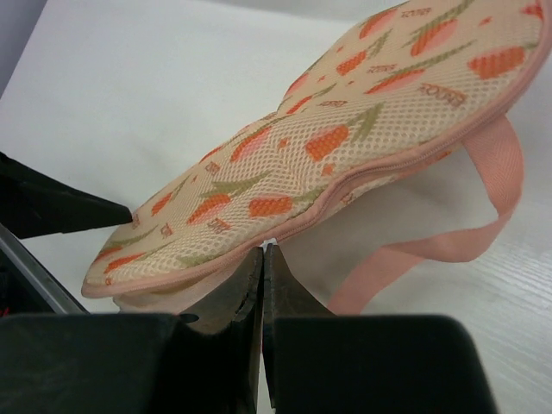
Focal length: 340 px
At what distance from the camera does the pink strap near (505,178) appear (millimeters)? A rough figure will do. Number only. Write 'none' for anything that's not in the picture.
216
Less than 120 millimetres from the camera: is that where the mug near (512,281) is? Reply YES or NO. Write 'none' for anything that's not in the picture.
none
